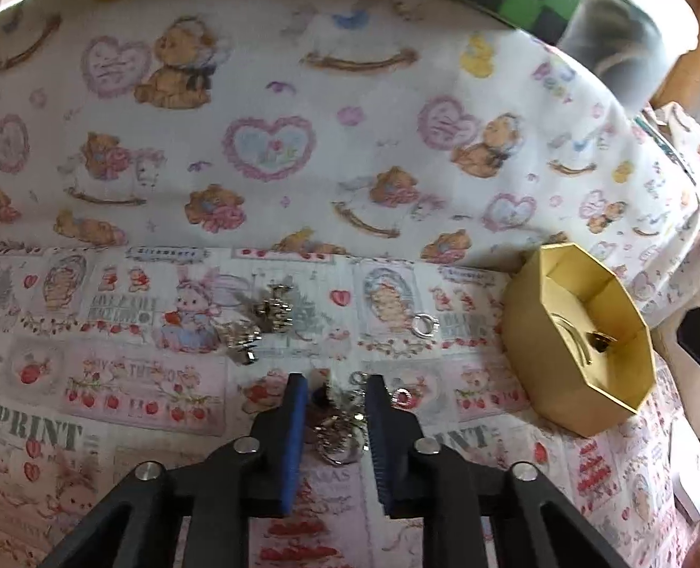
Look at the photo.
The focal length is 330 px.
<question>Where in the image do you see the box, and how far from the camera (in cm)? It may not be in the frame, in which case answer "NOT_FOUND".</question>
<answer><547, 370>, 14.4 cm</answer>
